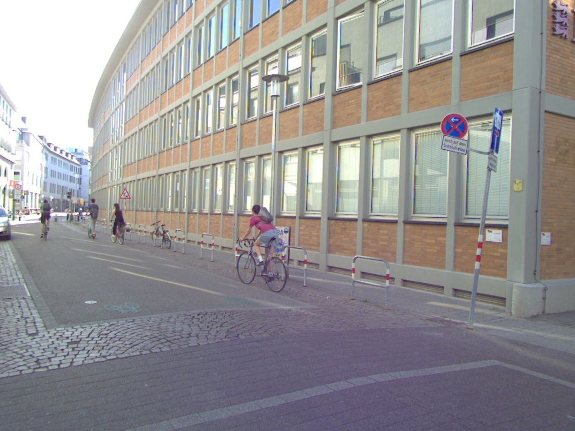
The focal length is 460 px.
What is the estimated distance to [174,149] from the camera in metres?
23.2

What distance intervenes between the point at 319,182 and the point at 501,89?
545cm

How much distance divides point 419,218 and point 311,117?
180 inches

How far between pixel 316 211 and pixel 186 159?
10.2 meters

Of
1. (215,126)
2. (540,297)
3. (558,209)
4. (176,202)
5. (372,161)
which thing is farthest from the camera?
(176,202)

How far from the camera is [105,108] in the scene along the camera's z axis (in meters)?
45.0

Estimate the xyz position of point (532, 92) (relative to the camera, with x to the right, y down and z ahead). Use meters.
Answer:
(4.06, -2.00, 8.36)

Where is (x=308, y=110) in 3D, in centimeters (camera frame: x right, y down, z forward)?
(58, -293, 1350)

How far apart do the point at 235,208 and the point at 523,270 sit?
10368 millimetres

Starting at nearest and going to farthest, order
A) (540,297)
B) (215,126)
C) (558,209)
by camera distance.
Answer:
(540,297) < (558,209) < (215,126)

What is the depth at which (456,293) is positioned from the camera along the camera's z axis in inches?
376

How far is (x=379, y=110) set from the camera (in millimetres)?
11286

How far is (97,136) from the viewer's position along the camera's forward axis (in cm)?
5182

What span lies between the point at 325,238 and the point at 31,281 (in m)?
7.33

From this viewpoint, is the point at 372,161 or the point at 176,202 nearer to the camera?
the point at 372,161

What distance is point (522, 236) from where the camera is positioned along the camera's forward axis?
848 centimetres

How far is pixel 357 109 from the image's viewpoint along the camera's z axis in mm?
11884

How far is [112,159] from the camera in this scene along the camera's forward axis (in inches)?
1506

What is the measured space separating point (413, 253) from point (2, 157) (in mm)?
63389

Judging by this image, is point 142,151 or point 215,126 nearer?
point 215,126

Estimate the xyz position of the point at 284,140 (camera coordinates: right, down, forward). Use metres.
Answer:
(-0.13, -2.24, 14.43)

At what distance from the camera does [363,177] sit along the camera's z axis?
11660 millimetres

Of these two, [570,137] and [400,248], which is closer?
[570,137]
